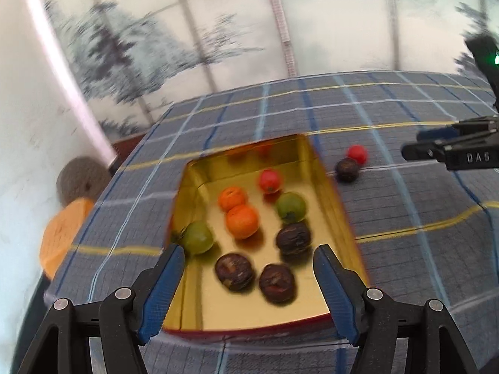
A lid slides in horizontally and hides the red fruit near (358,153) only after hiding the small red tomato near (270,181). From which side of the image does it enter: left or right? left
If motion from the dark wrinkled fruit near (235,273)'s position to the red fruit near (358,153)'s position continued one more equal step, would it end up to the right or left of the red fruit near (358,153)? right
